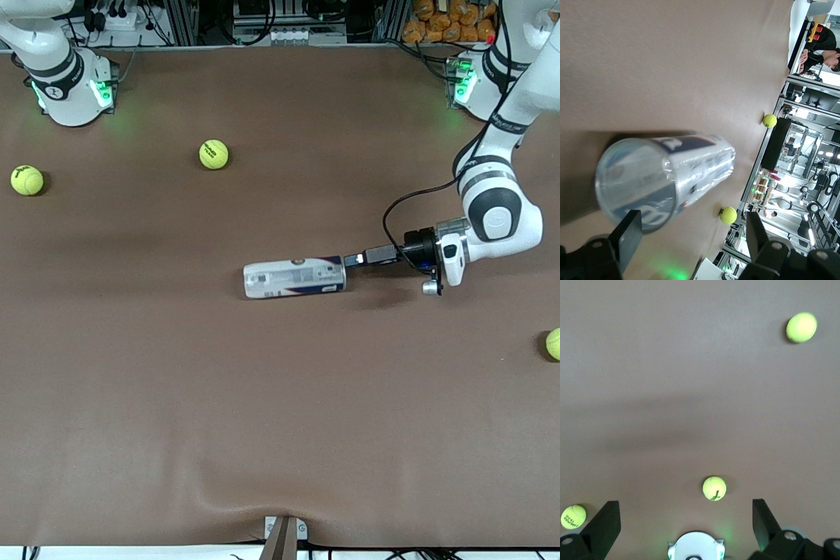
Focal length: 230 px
Q1. I need the actual distance from the can at x=666, y=178 to the spot at x=575, y=159, not the on-screen one.
A1. roughly 69 millimetres

Q2. I need the actual distance from the spot at x=646, y=137 to the spot at x=698, y=253, not the on-screen one.
A2. roughly 642 millimetres

Q3. I need the actual distance from the spot at x=645, y=59 to the spot at x=563, y=73, not the on-screen one.
A3. roughly 75 millimetres

Q4. I need the actual distance from the spot at x=735, y=81 to the spot at x=563, y=230, not the on-screen one.
A4. roughly 374 millimetres

Q5. Which has more distance from the camera: the spot at x=698, y=253 or the can at x=666, y=178?
A5. the spot at x=698, y=253

